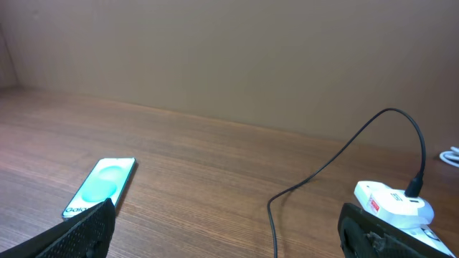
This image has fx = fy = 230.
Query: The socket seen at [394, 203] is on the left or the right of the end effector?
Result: right
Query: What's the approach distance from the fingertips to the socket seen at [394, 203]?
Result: about 164 mm
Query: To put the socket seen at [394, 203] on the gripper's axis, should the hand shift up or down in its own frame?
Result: down
